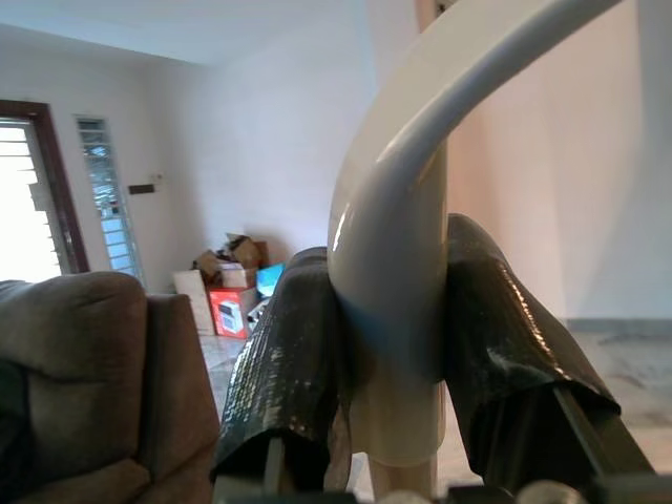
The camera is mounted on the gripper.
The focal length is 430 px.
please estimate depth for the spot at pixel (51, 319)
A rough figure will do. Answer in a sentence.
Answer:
In this image, the depth of the spot at pixel (51, 319) is roughly 87 centimetres.
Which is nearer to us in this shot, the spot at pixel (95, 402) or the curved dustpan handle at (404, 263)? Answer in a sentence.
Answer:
Of the spot at pixel (95, 402) and the curved dustpan handle at (404, 263), the camera is closer to the curved dustpan handle at (404, 263).
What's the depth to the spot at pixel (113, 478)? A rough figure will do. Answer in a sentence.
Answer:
The range from the camera to the spot at pixel (113, 478) is 83 centimetres.
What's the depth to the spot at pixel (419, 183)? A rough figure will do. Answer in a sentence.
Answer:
The distance from the camera to the spot at pixel (419, 183) is 6 centimetres.
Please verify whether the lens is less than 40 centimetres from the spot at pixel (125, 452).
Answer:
No
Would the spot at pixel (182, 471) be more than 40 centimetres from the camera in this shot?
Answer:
Yes
